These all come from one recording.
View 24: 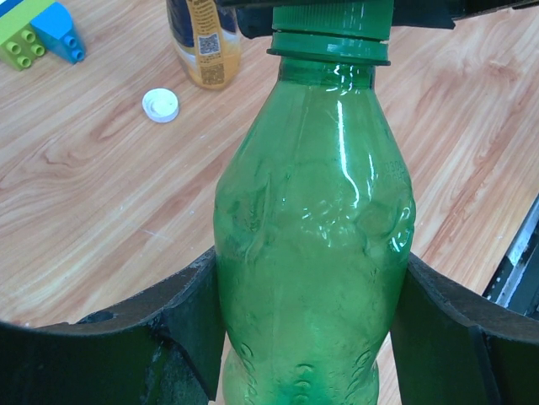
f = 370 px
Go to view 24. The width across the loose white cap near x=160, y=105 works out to 1.3 in.
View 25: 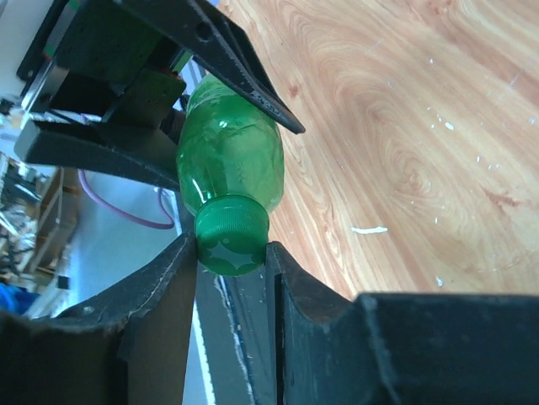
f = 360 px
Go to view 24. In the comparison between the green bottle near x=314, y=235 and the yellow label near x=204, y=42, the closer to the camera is the green bottle.
